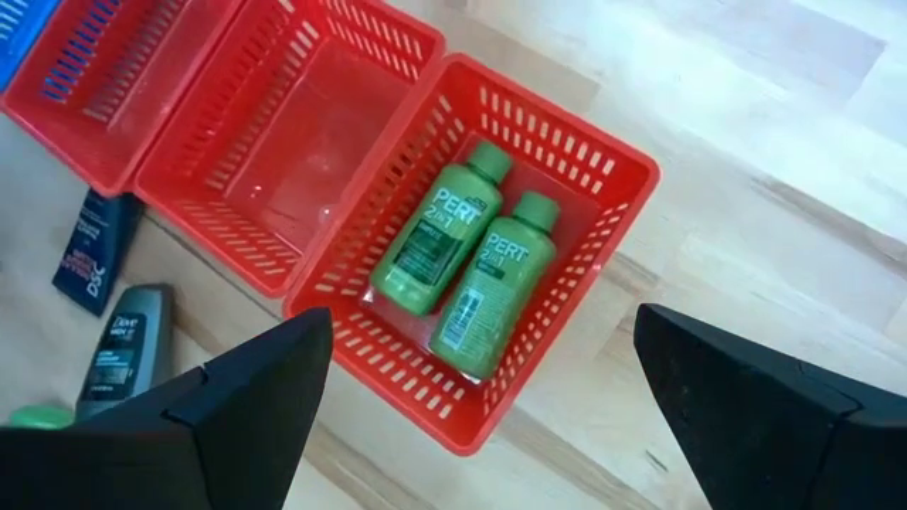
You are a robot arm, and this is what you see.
lateral correction for the grey tube located at x=129, y=347: 19.9 centimetres left
lateral correction for the dark blue tube located at x=92, y=247: 24.4 centimetres left
the dark blue tube located at x=92, y=247 distance along gripper axis: 18.3 centimetres
